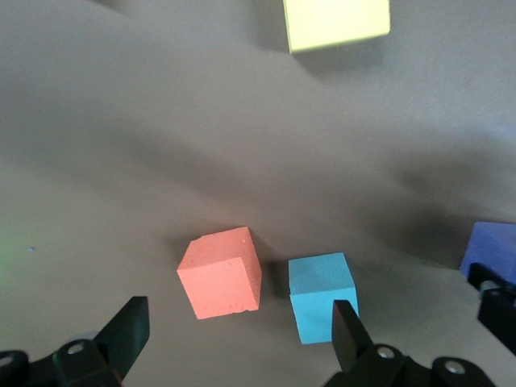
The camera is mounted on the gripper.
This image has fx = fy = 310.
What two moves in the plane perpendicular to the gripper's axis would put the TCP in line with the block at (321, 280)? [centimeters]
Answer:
Right 6.7 cm, down 2.8 cm
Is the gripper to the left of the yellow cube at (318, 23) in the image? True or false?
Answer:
True
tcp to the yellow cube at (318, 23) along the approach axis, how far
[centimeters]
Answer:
About 4.8 cm
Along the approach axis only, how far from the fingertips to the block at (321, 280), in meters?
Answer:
About 0.129 m
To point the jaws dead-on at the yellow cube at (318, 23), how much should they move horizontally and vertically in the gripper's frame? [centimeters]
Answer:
Right 4.7 cm, up 16.9 cm
